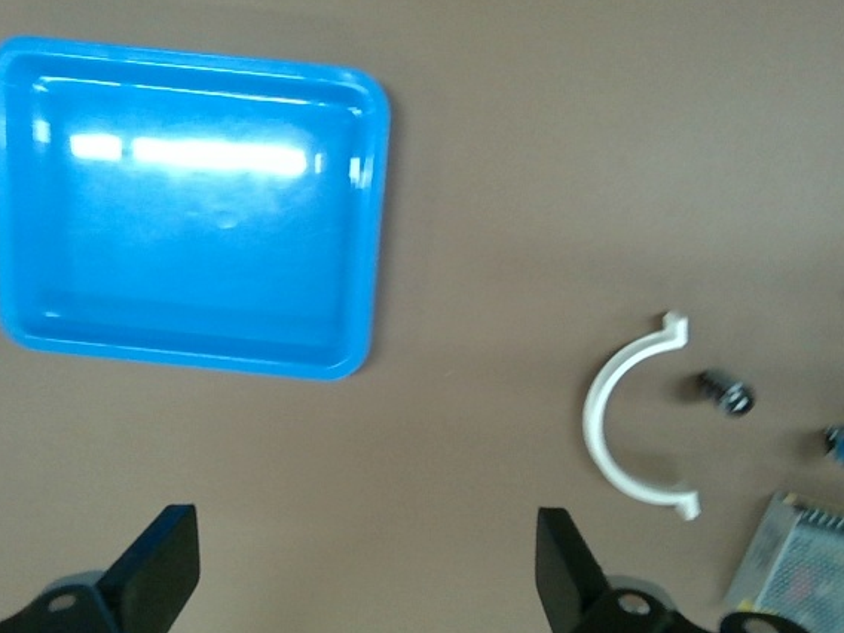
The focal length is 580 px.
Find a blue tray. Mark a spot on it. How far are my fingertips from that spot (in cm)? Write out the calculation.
Where the fingertips would meet: pixel (366, 539), depth ≈ 16.4 cm
Blue tray: pixel (187, 199), depth ≈ 51.0 cm
Ahead = object depth - fingertip depth = 51.0 - 16.4 = 34.6 cm
Right of the fingertips ≈ -18.1 cm
Down from the fingertips ≈ -17.0 cm
Distance = sqrt(ahead^2 + right^2 + down^2) = sqrt(34.6^2 + (-18.1)^2 + (-17.0)^2) = 42.6 cm
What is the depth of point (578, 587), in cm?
11.4
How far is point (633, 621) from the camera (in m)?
0.099
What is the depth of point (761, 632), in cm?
9.4
